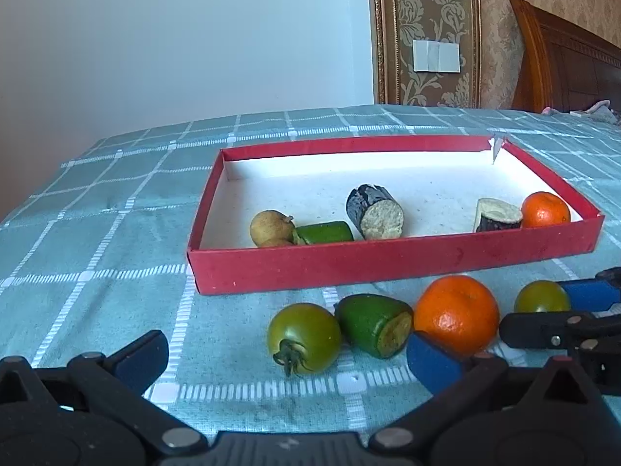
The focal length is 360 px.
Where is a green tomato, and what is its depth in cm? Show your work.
Location: (305, 335)
Edges: (267, 343), (341, 333)
Span in the image = sqrt((341 - 267)**2 + (343 - 333)**2) = 75 px
Real span ~ 3.4 cm
Depth = focal length * real span / span in the image = 360 * 3.4 / 75 = 16.3 cm
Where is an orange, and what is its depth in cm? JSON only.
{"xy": [457, 311], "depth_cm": 15.3}
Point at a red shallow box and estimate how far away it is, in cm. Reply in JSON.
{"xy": [438, 177], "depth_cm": 34.9}
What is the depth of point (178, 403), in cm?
15.6
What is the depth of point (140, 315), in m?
0.212
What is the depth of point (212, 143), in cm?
51.4
